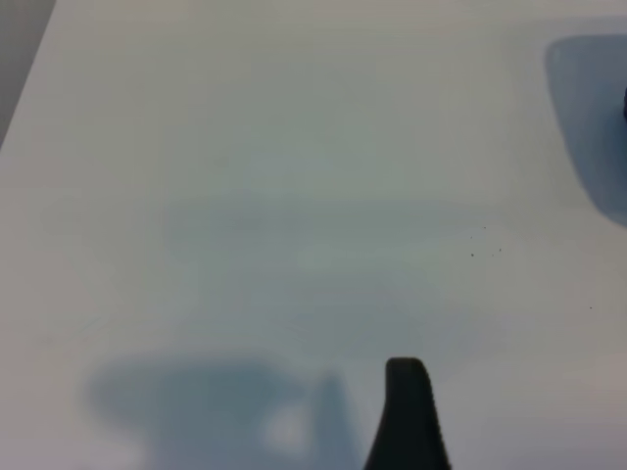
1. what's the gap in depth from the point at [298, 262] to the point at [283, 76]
122 millimeters.
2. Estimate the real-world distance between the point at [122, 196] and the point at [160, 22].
255 millimeters.
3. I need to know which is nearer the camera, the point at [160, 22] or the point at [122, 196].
The point at [122, 196].
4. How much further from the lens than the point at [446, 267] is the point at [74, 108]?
108 millimeters.
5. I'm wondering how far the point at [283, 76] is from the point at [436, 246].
260 millimeters.
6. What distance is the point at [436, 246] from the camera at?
448 millimeters.
